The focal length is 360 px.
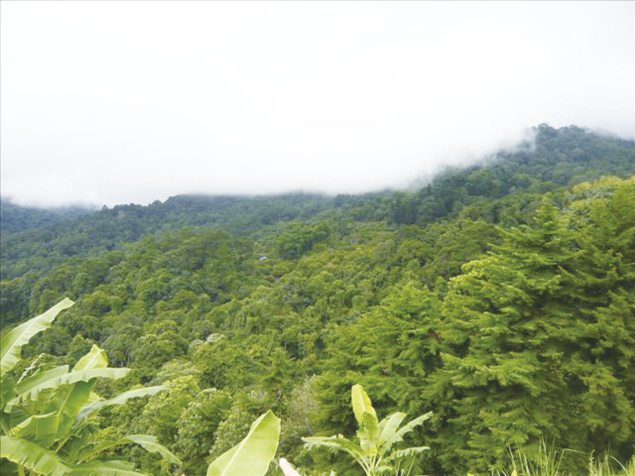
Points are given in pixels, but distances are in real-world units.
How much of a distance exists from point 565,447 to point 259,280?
198ft

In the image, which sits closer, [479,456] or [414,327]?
[479,456]

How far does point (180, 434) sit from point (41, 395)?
19.7 metres

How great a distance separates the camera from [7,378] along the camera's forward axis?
2.51 meters

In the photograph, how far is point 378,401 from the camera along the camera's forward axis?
1100 cm

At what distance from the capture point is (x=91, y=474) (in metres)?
2.63

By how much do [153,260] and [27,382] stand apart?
7505 cm

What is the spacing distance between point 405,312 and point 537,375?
3891 mm

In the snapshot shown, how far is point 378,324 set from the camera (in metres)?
12.6

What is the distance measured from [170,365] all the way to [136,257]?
1894 inches

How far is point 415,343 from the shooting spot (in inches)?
408

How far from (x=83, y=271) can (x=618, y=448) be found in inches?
3131

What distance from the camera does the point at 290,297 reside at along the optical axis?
2138 inches

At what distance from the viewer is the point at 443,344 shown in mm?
10445

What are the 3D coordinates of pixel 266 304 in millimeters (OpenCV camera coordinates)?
(-7293, 9570, 51781)

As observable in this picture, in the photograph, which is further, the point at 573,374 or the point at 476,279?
the point at 476,279

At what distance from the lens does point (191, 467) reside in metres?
19.2

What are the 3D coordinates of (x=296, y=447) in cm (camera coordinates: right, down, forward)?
(-93, 952, 1636)

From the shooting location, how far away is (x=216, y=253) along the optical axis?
2936 inches

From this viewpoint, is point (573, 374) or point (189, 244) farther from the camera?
point (189, 244)

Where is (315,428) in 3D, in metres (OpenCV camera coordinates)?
(-0.06, 6.88, 13.03)

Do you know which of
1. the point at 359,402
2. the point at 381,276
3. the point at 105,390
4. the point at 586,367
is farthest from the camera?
the point at 381,276

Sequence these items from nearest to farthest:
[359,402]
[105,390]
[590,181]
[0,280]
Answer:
[359,402], [105,390], [590,181], [0,280]
